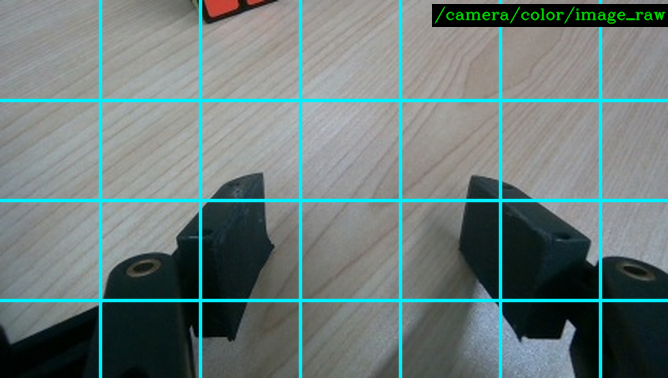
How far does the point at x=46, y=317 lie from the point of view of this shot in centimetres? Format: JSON {"estimate_cm": 9.5}
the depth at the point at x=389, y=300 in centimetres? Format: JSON {"estimate_cm": 9.8}
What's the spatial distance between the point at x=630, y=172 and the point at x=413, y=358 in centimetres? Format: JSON {"estimate_cm": 10.2}
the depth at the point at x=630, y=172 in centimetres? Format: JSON {"estimate_cm": 11.9}
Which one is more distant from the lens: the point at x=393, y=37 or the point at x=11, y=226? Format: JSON {"estimate": "point at x=393, y=37"}
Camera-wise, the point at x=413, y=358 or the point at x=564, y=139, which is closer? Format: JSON {"estimate": "point at x=413, y=358"}
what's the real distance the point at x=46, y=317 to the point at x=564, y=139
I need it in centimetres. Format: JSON {"estimate_cm": 17.7}
